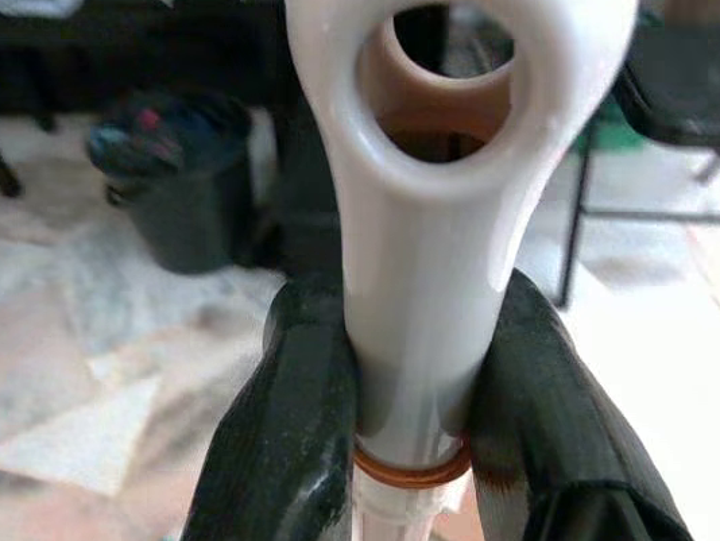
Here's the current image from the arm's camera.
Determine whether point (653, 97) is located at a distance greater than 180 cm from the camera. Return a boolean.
false
